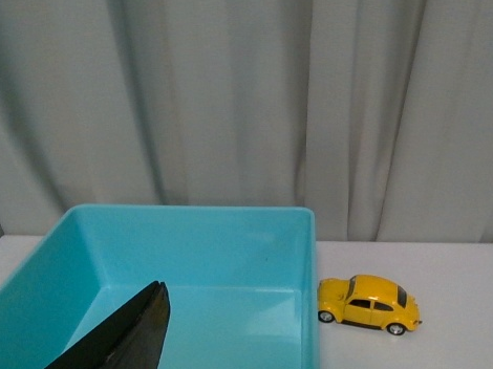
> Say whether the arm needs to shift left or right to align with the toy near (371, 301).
right
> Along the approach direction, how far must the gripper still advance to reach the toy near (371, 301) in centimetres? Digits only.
21.7
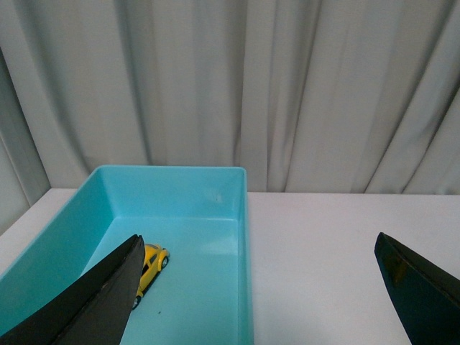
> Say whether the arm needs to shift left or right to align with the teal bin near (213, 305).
left
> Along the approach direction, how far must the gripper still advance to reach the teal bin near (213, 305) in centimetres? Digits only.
15.3
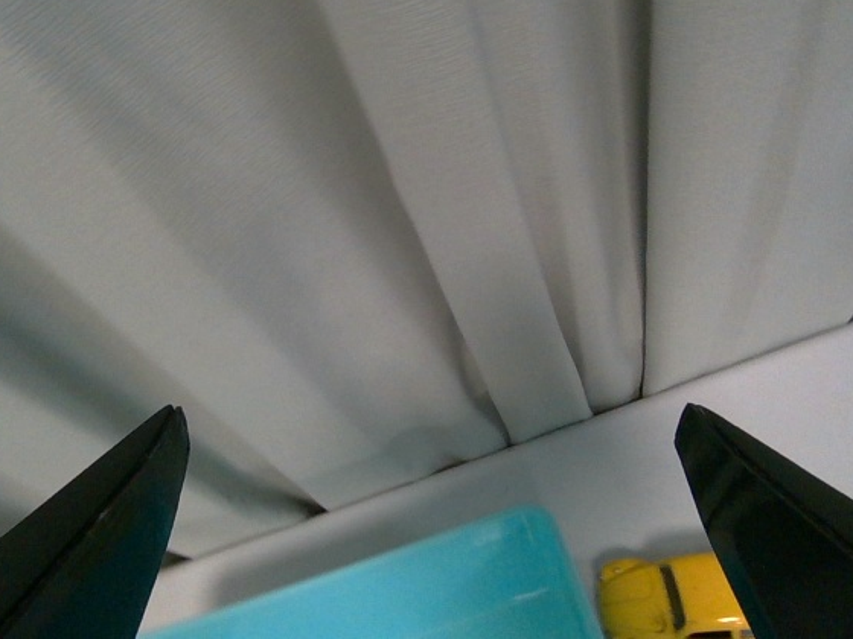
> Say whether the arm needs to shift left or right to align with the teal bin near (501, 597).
right
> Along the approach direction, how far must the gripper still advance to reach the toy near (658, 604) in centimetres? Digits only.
10.2
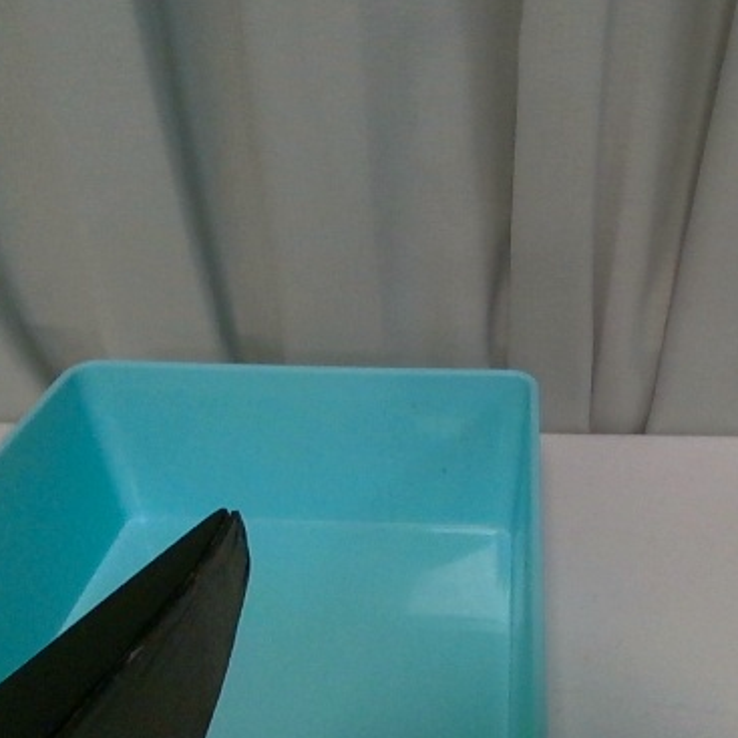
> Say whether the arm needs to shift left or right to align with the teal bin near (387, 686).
left
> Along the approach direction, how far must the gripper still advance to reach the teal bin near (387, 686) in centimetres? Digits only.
16.5
